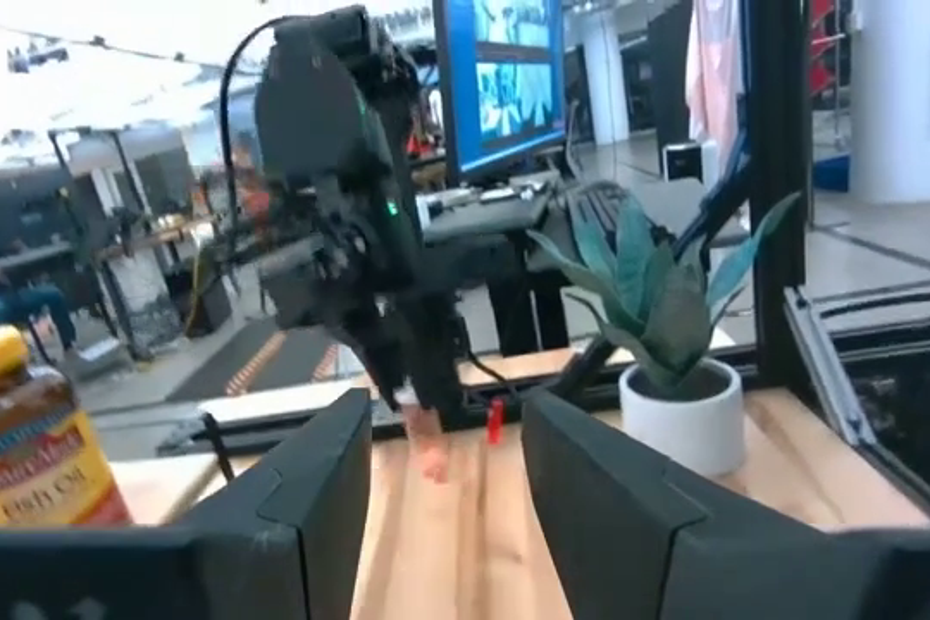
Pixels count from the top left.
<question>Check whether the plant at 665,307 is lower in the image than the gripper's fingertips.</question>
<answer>No.</answer>
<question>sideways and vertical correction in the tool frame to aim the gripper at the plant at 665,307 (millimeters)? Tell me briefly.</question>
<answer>Move 199 millimeters to the right and 88 millimeters down.</answer>
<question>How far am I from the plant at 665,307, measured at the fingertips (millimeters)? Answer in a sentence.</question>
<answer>The gap from the gripper tips to the plant at 665,307 is around 383 millimeters.</answer>
